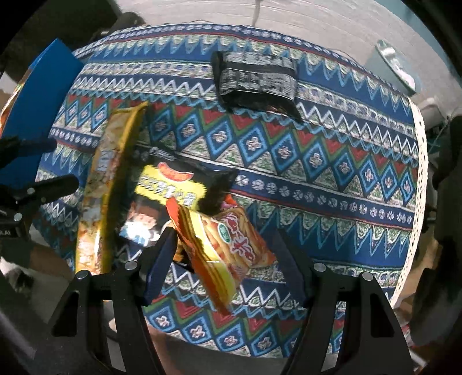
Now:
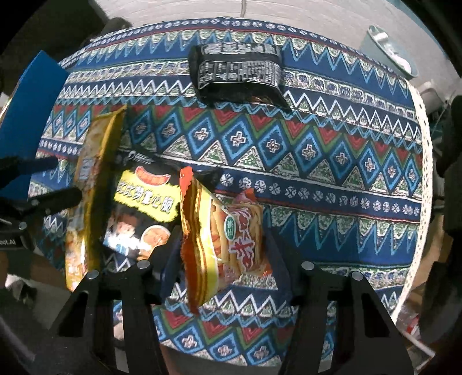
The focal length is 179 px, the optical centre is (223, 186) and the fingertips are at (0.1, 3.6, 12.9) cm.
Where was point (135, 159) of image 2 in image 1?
[157, 155]
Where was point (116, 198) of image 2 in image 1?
[137, 190]
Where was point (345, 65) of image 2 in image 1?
[353, 82]
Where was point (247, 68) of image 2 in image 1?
[267, 79]
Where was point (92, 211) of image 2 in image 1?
[109, 202]
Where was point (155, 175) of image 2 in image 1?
[178, 172]
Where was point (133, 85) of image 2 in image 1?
[153, 83]
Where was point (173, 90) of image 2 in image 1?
[193, 92]
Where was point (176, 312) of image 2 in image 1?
[187, 302]
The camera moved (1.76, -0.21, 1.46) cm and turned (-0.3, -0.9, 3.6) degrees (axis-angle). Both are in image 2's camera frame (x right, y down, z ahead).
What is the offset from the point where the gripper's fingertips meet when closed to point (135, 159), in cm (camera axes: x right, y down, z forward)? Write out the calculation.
In image 1: (157, 155)
Lens distortion: too large to triangulate
Depth: about 14.5 cm
Right of the camera: about -7.9 cm
Down from the camera: about -2.4 cm
Offset = (right, down, depth) - fingertips = (-7.9, -2.4, 14.5) - (0.1, 3.6, 12.9) = (-8.0, -6.0, 1.6) cm
Is that point where the fingertips would close? no
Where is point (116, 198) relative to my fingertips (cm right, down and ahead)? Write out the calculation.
In image 1: (137, 190)
Lens distortion: too large to triangulate
Depth: about 13.2 cm
Right of the camera: about -9.1 cm
Down from the camera: about 1.0 cm
Offset = (right, down, depth) - fingertips = (-9.1, 1.0, 13.2) - (0.1, 3.6, 12.9) = (-9.2, -2.6, 0.3) cm
Is that point where the fingertips would close? no
